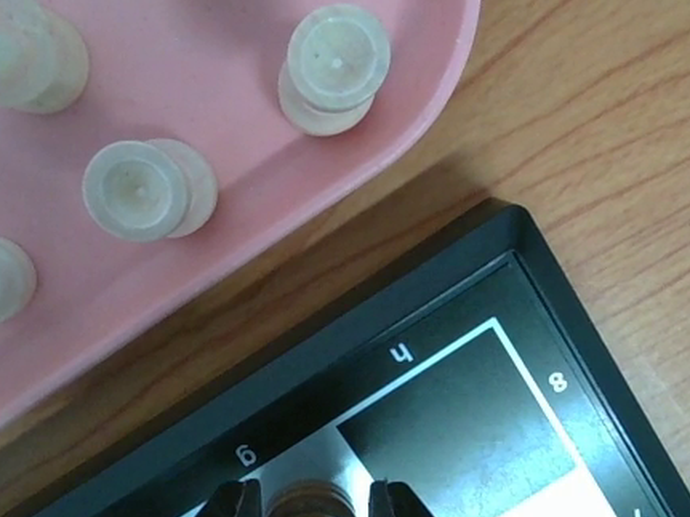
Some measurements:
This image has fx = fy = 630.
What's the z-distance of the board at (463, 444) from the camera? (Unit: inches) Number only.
4.3
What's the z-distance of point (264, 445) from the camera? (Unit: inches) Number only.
4.1
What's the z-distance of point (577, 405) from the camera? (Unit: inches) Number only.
4.3
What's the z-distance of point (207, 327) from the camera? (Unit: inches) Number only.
4.7
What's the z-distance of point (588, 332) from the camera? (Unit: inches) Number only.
4.3
